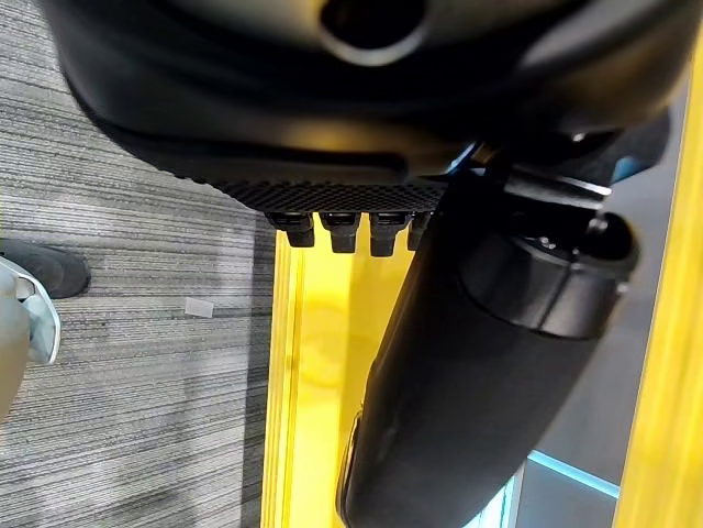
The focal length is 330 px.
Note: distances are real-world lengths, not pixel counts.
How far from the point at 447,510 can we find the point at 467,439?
2.7 centimetres

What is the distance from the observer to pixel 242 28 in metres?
0.039

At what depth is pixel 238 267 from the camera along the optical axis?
578 millimetres

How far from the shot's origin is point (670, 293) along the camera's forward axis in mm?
160

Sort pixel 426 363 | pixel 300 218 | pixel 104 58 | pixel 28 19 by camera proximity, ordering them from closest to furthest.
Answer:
pixel 104 58, pixel 426 363, pixel 300 218, pixel 28 19

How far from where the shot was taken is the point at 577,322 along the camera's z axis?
5.7 cm

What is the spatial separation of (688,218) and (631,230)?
14.2 centimetres

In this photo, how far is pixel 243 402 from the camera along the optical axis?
0.610 metres

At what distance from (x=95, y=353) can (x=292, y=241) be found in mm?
469

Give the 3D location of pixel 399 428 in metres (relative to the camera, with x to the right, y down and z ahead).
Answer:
(0.007, 0.032, 0.072)

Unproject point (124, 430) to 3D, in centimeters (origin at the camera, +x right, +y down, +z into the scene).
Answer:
(-37.2, 23.2, 50.6)

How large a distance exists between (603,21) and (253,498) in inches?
31.38

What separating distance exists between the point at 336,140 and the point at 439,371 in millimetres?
46

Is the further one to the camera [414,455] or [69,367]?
[69,367]

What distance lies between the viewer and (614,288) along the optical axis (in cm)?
5.6

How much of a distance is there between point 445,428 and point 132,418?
2.001ft

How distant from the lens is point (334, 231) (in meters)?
0.171

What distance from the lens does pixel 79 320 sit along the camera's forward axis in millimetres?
462

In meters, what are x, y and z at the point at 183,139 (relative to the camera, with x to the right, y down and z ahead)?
(-0.030, -0.023, 0.054)

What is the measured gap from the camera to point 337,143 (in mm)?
54

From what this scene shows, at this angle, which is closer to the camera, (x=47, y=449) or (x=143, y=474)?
(x=47, y=449)

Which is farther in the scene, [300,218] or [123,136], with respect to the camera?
[300,218]

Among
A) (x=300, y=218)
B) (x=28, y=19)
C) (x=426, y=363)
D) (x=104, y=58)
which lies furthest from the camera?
(x=28, y=19)
